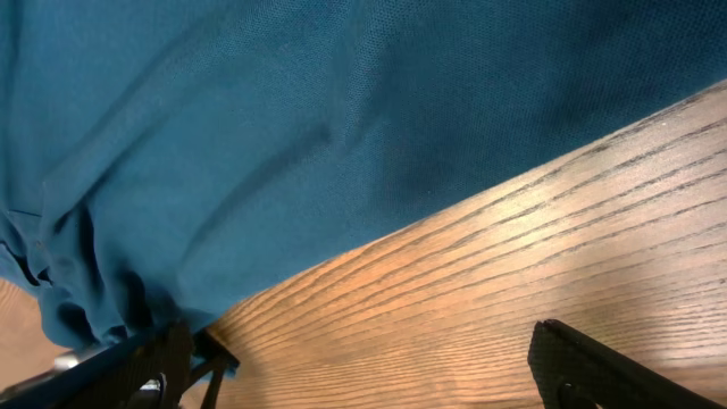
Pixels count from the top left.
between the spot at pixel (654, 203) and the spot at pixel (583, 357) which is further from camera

the spot at pixel (654, 203)

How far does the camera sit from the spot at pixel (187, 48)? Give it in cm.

~18.3 centimetres

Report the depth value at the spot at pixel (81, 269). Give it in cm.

~34.7 centimetres

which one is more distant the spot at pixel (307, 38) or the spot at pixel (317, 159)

the spot at pixel (317, 159)

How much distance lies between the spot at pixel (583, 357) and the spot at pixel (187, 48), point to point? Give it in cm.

~20.2 centimetres

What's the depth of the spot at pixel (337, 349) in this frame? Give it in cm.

~30.4 centimetres

